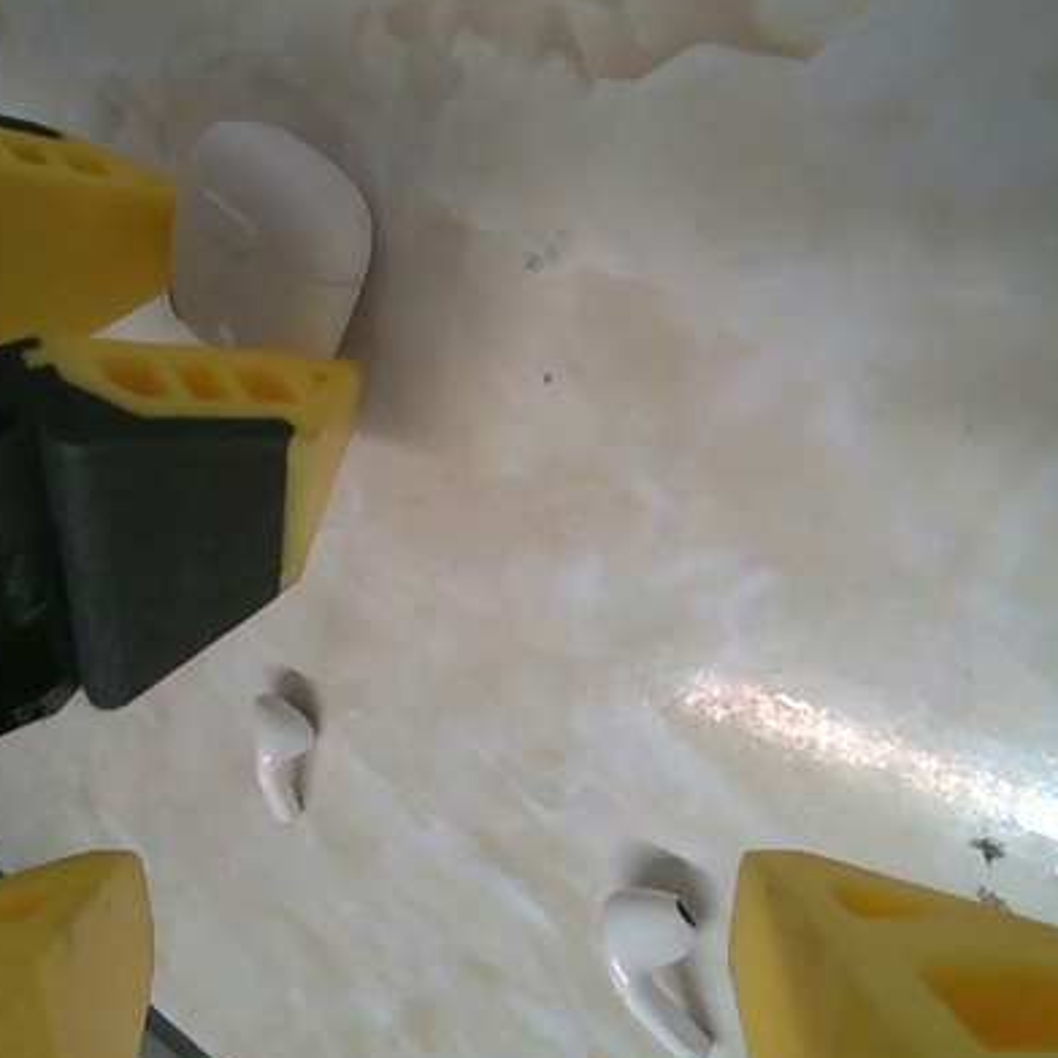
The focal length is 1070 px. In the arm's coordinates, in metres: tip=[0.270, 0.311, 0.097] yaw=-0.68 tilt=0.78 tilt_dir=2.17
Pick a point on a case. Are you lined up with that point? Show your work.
Case: at (269, 242)
Going straight down, the gripper lands at: (848, 638)
Gap right in the picture ≈ -0.104 m
Gap up in the picture ≈ 0.055 m
Picture right, in the arm's axes = (cos(yaw), sin(yaw)) = (cos(-0.68), sin(-0.68)) = (0.778, -0.629)
Picture up, in the arm's axes = (-sin(yaw), cos(yaw)) = (0.629, 0.778)
Move = gap right × picture right + gap up × picture up = -0.104 × (0.778, -0.629) + 0.055 × (0.629, 0.778) = (-0.046, 0.108) m
New position = tip + move = (0.270, 0.311) + (-0.046, 0.108) = (0.224, 0.419) m
Distance to move = √((-0.046)² + 0.108²) = 0.117 m
Lined up (within 0.02 m)? 0.117 ≥ 0.02, so no
